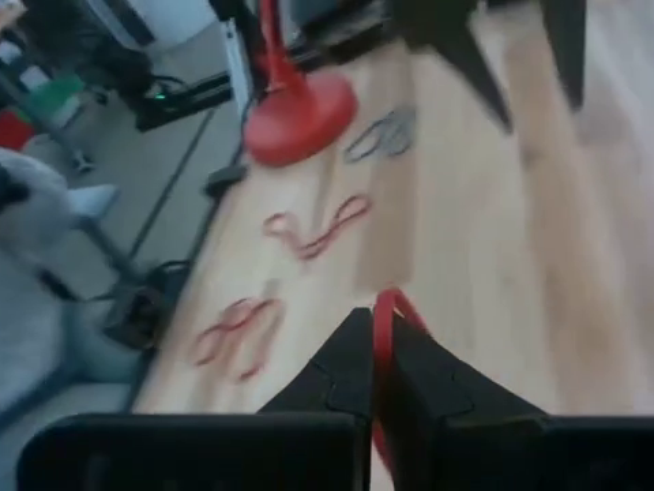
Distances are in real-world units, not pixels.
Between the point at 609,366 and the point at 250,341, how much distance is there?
25.1cm

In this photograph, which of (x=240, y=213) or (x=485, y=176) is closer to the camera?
(x=485, y=176)

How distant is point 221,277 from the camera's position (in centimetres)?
43.3

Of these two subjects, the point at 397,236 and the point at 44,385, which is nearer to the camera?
the point at 397,236

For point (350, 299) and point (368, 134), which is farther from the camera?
point (368, 134)

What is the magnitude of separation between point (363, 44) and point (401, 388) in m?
0.617

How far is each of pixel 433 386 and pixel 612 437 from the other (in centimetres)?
3.2

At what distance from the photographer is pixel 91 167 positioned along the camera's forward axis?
302.6 centimetres

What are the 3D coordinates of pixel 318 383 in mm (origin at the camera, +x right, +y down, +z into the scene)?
(-1, 21, 67)

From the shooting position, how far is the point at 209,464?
0.037m

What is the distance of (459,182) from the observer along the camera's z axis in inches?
14.76

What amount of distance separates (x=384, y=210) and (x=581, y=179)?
0.501 ft

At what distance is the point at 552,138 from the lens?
35.9 cm

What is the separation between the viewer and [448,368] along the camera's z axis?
7.3 centimetres

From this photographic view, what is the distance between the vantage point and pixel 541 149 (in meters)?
0.357

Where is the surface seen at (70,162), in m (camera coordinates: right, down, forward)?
(-1.875, -0.601, 3.248)

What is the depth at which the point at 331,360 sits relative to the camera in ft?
0.250
